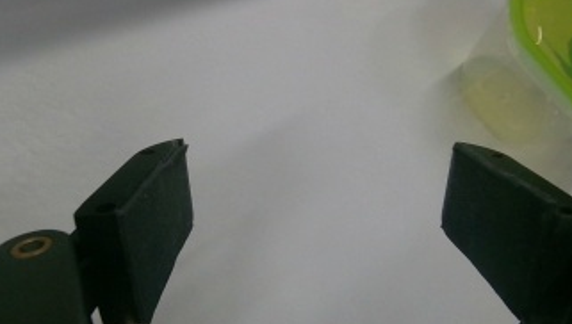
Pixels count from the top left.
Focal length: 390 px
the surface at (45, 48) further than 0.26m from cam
No
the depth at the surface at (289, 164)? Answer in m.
The depth is 0.181m.
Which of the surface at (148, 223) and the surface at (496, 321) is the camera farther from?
The surface at (496, 321) is farther.
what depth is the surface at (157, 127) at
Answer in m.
Approximately 0.167m.
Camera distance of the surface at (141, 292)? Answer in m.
0.078m or so.
